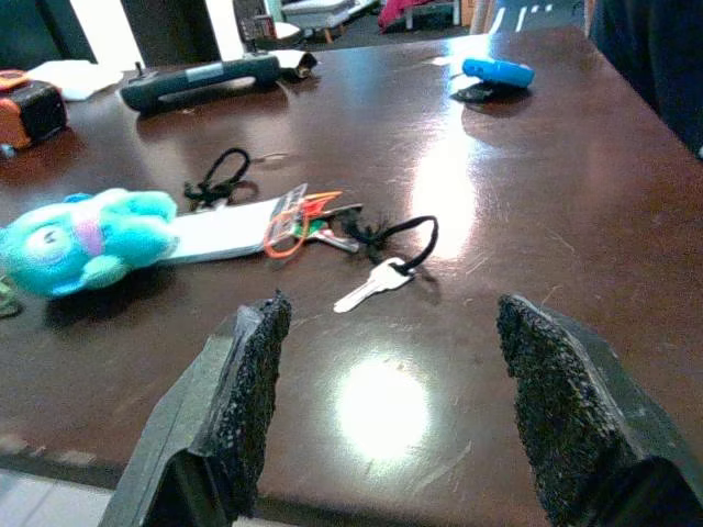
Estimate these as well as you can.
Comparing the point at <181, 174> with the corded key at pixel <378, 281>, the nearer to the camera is the corded key at pixel <378, 281>.
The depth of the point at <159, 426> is 7cm.
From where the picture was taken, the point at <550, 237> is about 26cm away.
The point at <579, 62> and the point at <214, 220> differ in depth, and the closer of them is the point at <214, 220>.
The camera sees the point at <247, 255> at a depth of 29cm.
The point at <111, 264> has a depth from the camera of 26cm.
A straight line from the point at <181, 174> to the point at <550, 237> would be 32cm long.
